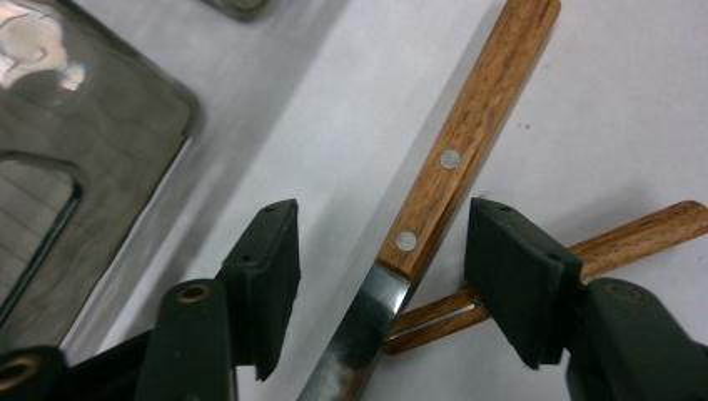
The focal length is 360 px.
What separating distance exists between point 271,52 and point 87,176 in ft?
0.231

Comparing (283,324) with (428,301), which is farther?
(428,301)

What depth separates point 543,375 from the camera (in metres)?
0.114

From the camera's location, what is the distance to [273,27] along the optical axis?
0.129 metres

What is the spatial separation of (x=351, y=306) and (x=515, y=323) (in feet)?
0.158

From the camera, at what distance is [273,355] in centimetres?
7.3

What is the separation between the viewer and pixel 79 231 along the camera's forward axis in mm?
102

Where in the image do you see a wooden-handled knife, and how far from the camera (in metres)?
(456, 157), 0.107 metres

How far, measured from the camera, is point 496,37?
11.2 cm

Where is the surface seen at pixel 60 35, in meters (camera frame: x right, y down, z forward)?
(-0.059, -0.033, 0.072)

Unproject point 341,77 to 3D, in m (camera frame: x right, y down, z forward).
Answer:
(-0.004, -0.043, 0.126)

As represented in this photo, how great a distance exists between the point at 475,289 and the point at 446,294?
0.044 ft

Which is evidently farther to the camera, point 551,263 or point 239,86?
point 239,86

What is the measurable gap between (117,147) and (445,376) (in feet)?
0.392

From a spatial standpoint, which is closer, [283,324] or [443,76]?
[283,324]

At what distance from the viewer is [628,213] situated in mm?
115

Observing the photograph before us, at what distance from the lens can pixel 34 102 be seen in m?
0.073

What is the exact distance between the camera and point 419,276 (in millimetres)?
110
